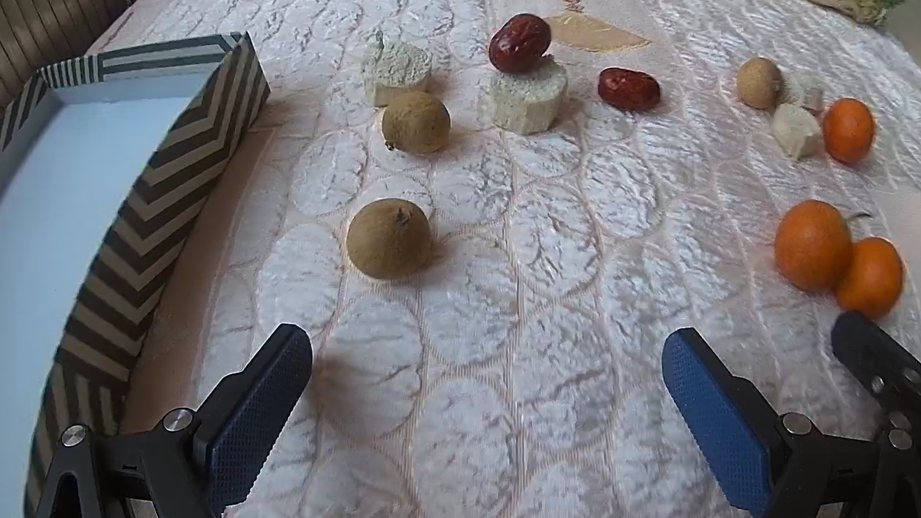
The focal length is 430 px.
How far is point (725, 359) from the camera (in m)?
0.12
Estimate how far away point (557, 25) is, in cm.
22.3
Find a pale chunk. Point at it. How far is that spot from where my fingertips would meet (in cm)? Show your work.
Where the fingertips would meet: pixel (485, 328), depth ≈ 13.1 cm
Pale chunk: pixel (527, 103), depth ≈ 15.5 cm
Ahead = object depth − fingertip depth = 15.5 − 13.1 = 2.4 cm
Right of the fingertips ≈ 1.6 cm
Down from the fingertips ≈ -7.7 cm
Straight-line distance = √(ahead² + right² + down²) = √(2.4² + 1.6² + (-7.7)²) = 8.2 cm
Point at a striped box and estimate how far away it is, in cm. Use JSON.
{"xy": [165, 173], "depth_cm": 11.5}
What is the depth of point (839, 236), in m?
0.11
